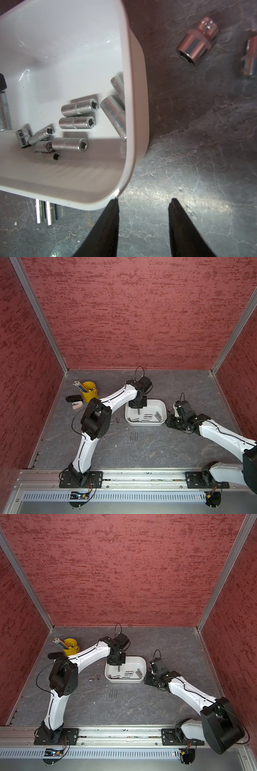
1. What side-to-side motion aligns the claw with the slim silver socket @ (2, 111)? Give it in mm.
left by 158 millimetres
2. Is the slim silver socket @ (2, 111) still farther away than 170 millimetres along the line the tool tip is pointing? Return a boolean.
false
3. on the wrist cam picture how far up or down is the slim silver socket @ (2, 111) from where the fingers aim
Give it in mm.
up by 30 millimetres
